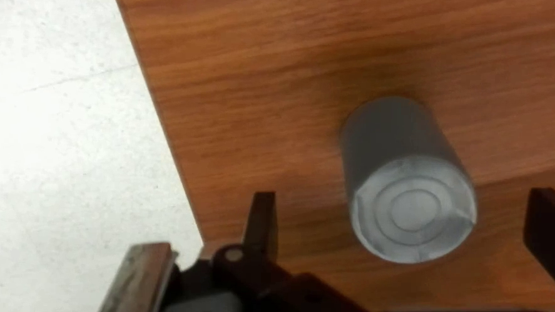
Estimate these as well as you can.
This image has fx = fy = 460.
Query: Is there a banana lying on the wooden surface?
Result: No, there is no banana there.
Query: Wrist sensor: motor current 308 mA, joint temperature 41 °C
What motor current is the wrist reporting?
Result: 308 mA
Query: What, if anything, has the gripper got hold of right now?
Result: The gripper isn't holding anything; its jaws are open.
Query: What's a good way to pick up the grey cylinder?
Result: Grip it gently around its curved sides.
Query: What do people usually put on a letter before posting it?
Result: A postage stamp
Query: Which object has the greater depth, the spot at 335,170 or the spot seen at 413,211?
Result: The spot at 335,170 lies farther out.
